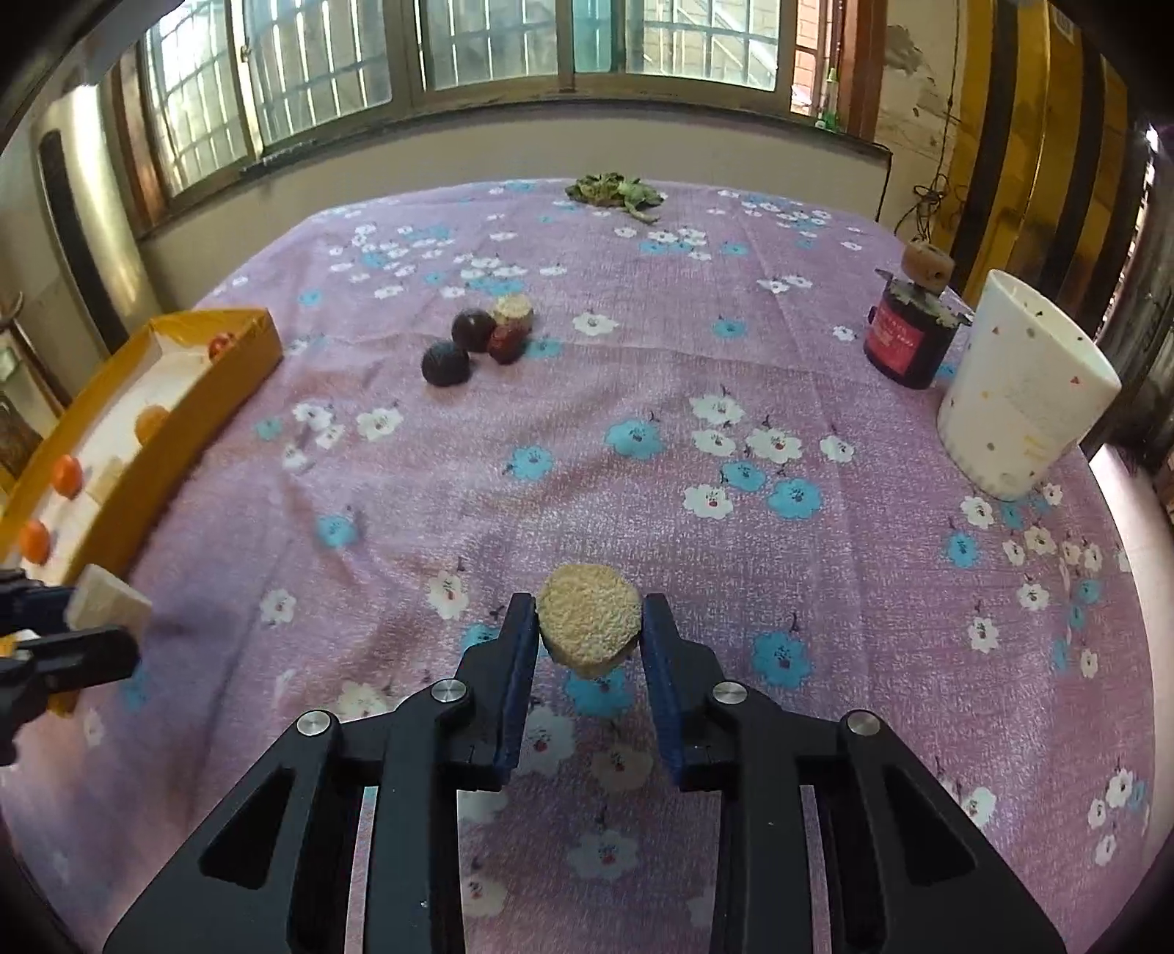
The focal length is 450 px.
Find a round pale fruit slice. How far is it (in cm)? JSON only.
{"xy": [588, 618], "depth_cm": 11.2}
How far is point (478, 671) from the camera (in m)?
0.09
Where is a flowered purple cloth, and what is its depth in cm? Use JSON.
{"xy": [661, 455], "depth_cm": 19.8}
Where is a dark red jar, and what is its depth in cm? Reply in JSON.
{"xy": [908, 332], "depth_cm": 21.1}
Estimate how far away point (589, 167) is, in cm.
98.7
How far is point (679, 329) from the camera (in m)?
0.26
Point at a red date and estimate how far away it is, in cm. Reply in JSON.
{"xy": [505, 343], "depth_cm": 23.3}
